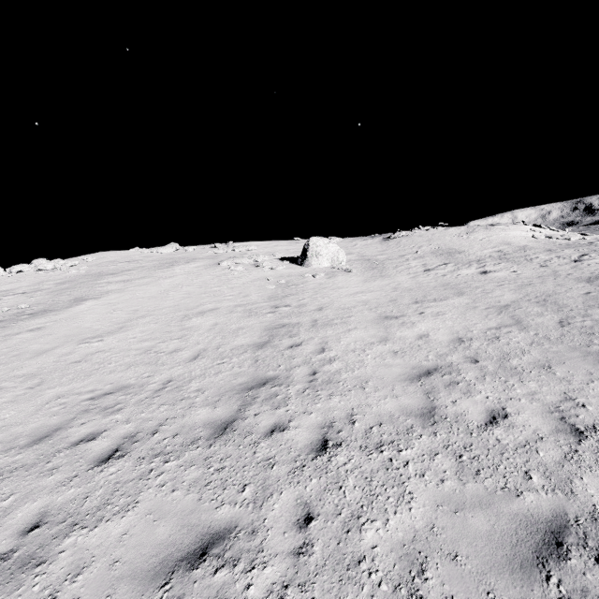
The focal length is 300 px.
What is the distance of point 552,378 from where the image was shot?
6.41m

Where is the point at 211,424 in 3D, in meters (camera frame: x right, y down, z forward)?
(-1.87, 2.66, 6.39)

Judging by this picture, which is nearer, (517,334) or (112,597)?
(112,597)

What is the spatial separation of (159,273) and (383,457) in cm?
2060

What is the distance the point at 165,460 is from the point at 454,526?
4718 millimetres

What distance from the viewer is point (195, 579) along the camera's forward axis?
3488 millimetres

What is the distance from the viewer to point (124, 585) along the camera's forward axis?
3525mm

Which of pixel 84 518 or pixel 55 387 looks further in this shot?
pixel 55 387

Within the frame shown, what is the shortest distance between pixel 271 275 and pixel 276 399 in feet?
44.4

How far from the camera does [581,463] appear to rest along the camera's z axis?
4.26 metres

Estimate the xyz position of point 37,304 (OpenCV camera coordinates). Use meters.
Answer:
(-14.62, 0.29, 16.73)

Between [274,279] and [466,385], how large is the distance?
13.8 meters

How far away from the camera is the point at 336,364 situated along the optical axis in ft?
27.6

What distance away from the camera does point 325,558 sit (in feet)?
11.6

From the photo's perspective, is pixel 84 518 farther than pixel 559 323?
No

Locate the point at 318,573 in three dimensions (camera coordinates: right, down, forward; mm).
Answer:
(217, 3101, 3393)

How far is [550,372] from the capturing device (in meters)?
6.67

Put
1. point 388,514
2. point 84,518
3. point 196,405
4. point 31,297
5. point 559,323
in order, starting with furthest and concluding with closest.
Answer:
point 31,297 → point 559,323 → point 196,405 → point 84,518 → point 388,514

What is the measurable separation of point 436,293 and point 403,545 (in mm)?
11944

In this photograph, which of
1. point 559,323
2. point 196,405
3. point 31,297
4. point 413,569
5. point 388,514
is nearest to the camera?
point 413,569

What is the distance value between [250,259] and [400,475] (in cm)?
2079

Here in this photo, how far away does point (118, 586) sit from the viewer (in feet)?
11.6

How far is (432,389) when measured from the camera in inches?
261
